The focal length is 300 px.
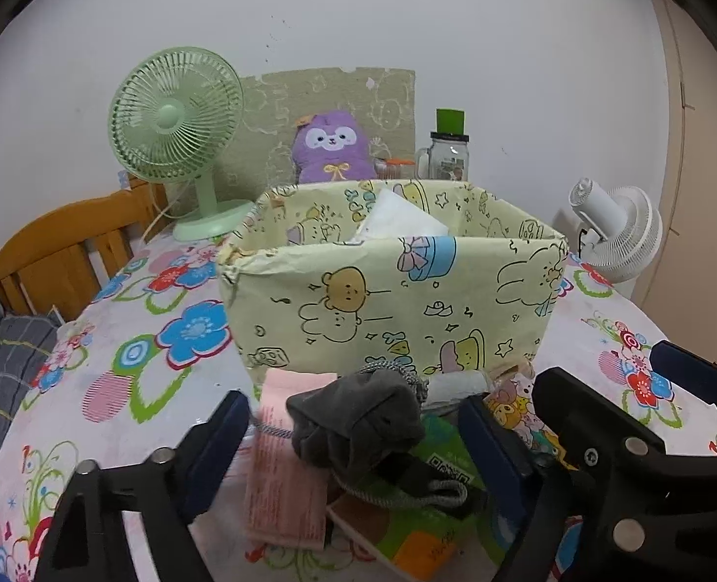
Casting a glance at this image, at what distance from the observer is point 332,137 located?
48.1 cm

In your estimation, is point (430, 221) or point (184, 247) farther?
point (184, 247)

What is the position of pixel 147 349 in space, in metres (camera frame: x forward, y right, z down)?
(0.215, -0.187, 0.049)

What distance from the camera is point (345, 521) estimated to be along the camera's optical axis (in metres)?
0.09

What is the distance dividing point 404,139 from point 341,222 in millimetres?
425

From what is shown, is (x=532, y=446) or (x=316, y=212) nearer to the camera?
(x=532, y=446)

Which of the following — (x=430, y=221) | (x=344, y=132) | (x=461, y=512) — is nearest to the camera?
(x=461, y=512)

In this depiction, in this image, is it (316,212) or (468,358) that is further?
(316,212)

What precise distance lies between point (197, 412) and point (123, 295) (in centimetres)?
25.0

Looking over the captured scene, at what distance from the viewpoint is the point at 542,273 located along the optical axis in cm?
14.6

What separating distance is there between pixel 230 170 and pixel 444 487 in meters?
0.64

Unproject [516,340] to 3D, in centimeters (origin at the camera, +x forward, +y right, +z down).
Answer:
(17.2, 10.2, 3.0)

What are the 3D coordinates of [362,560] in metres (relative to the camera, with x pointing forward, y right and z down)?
(0.094, 0.003, 0.119)

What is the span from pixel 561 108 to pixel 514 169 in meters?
0.25

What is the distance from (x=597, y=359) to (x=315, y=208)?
11.03 inches

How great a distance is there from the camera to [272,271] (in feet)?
0.41

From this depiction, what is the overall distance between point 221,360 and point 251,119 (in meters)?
0.52

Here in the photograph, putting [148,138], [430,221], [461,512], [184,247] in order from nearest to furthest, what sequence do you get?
1. [461,512]
2. [430,221]
3. [148,138]
4. [184,247]

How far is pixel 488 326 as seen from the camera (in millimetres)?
161

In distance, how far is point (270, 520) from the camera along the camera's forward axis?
10.3cm

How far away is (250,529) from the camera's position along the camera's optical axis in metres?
0.10

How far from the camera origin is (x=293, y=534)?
100 millimetres

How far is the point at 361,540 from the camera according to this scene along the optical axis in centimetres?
8.8
